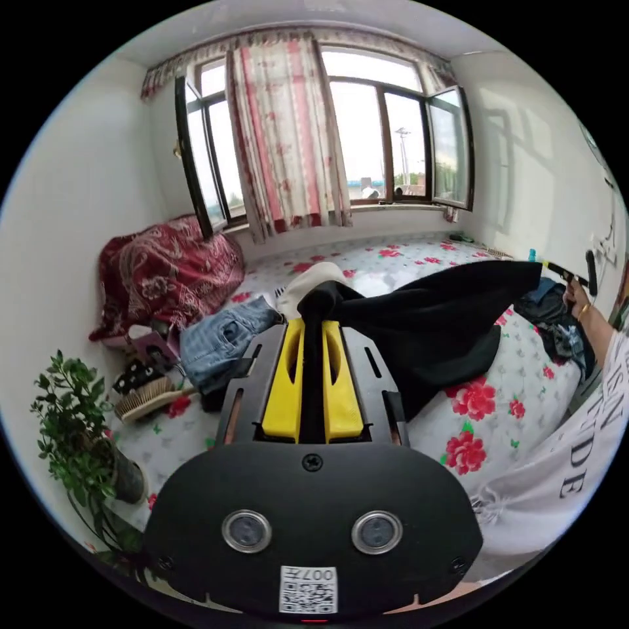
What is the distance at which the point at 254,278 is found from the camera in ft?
4.77

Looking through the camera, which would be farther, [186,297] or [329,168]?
[329,168]

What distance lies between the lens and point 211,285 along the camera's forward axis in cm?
104.3

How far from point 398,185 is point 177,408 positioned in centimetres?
274.0

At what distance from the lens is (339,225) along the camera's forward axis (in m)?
1.62

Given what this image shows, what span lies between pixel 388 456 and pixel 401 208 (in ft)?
7.17

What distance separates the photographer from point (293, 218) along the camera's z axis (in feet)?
4.98

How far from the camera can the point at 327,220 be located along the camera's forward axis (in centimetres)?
157.4

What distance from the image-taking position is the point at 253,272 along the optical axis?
1555 millimetres

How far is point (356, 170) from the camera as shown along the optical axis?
1.57 metres

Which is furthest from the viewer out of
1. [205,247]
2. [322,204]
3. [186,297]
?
[322,204]

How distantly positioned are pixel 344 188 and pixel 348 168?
1.476ft

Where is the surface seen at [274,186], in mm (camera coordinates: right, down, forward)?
(-354, -1117, 1298)

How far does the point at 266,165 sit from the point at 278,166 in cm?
10.0

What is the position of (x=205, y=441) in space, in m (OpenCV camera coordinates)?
(-0.356, 0.394, 0.448)

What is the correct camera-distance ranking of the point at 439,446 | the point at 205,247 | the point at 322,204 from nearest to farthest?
1. the point at 439,446
2. the point at 205,247
3. the point at 322,204

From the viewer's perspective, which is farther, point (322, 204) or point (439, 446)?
point (322, 204)

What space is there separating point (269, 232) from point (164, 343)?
4.194 feet

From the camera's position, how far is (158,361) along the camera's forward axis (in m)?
0.70

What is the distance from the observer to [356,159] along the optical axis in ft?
4.88

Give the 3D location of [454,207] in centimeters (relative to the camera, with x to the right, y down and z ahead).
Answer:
(159.2, -128.4, 152.4)

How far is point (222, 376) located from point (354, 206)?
6.090 feet

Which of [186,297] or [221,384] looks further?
[186,297]
